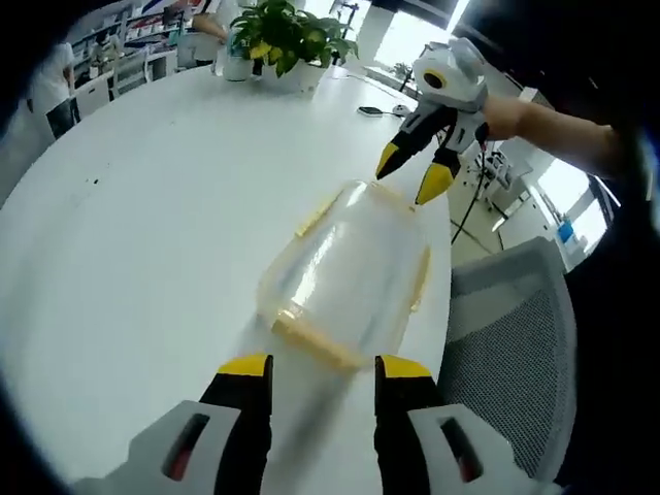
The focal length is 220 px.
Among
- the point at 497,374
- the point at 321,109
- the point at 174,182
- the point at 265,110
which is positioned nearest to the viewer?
the point at 497,374

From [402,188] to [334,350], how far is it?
1.169ft

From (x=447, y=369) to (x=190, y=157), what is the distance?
1.620ft

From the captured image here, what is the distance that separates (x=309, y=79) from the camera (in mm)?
491

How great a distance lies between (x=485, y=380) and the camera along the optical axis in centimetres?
18.2

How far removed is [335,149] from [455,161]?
269 mm

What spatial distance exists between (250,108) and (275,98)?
12.2 centimetres

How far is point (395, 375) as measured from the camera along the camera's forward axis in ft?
0.265

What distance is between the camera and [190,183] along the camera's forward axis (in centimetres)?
25.0

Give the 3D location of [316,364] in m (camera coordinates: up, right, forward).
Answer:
(-0.101, -0.010, 0.184)

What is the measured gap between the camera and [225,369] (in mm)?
79

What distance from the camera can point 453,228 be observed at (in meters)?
1.847

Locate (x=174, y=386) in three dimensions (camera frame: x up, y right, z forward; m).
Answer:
(-0.114, -0.133, 0.130)

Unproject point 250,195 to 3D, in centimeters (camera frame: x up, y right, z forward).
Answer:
(7.8, -10.2, 26.8)

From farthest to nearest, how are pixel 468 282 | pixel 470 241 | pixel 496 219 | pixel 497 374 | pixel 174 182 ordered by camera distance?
1. pixel 496 219
2. pixel 470 241
3. pixel 468 282
4. pixel 174 182
5. pixel 497 374

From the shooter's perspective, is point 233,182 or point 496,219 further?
point 496,219

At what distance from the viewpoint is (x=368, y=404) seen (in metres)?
0.174

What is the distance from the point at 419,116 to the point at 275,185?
215mm

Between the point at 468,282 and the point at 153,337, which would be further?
the point at 468,282

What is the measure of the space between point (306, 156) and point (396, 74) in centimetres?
398.2

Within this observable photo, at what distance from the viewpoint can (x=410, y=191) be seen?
15.68 inches

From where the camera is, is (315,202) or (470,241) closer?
(315,202)

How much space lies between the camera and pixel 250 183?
0.921ft

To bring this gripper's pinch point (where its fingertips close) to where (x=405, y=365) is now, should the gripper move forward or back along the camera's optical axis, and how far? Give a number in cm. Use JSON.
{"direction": "back", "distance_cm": 3.5}

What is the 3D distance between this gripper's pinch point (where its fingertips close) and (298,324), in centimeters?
1.7

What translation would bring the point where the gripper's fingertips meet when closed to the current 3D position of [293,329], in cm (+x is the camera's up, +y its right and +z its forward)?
(0.5, -1.8, 0.3)

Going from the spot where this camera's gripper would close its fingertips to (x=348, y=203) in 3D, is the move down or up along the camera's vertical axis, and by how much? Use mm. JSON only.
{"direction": "up", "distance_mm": 98}
